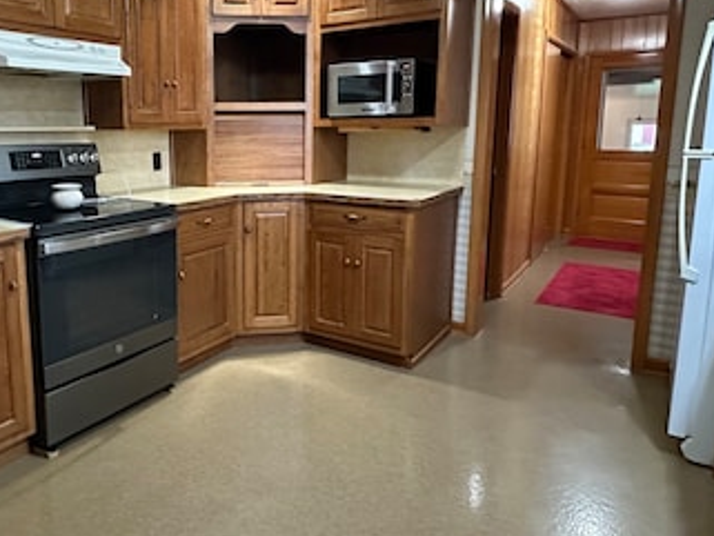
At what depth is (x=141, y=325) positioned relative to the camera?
103 inches

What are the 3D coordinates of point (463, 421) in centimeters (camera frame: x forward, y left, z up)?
(285, -43, -66)

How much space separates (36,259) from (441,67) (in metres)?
2.28

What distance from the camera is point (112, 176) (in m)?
3.10

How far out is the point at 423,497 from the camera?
2276mm

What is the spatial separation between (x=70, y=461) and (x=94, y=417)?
23cm

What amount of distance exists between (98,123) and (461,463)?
7.60ft

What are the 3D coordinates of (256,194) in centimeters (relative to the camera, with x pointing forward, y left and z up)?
(323, 57, 41)

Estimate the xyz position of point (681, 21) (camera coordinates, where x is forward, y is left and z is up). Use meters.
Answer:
(3.12, -1.50, 1.20)

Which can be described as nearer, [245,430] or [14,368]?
[14,368]

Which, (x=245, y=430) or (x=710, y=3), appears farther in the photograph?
(x=710, y=3)

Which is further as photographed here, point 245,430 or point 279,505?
point 245,430

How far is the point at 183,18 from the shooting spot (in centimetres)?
305

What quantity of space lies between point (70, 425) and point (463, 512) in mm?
1524

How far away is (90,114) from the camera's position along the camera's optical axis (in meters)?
2.91

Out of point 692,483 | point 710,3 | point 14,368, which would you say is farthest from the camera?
point 710,3

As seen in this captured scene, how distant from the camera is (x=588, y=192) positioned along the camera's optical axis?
6947 millimetres

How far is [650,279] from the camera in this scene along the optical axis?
346cm

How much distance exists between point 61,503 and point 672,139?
127 inches

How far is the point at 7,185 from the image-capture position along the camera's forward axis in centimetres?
249

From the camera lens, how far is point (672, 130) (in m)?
3.28

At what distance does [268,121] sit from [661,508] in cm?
260

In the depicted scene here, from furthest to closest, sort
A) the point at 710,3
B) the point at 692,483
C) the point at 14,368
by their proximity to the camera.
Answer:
the point at 710,3 > the point at 692,483 > the point at 14,368
